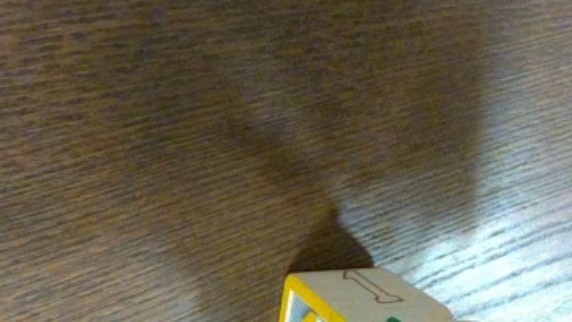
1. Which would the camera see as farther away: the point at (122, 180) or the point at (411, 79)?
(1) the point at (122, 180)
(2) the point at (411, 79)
2
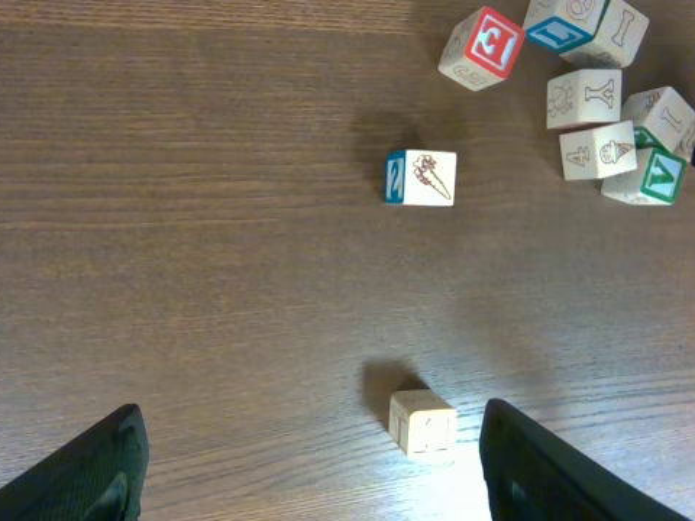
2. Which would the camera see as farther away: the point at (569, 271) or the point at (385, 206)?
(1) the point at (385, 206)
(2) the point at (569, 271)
2
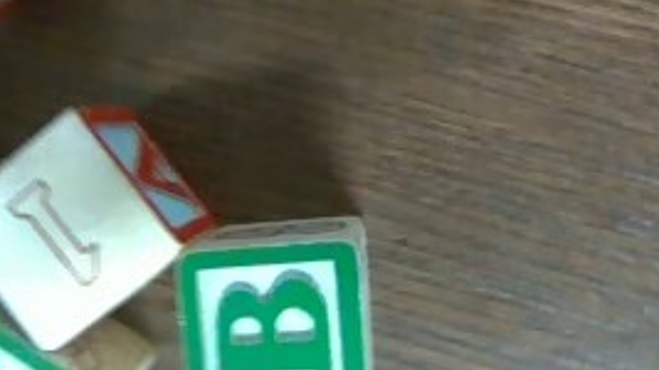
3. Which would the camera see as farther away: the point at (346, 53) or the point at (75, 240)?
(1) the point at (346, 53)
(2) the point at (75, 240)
1
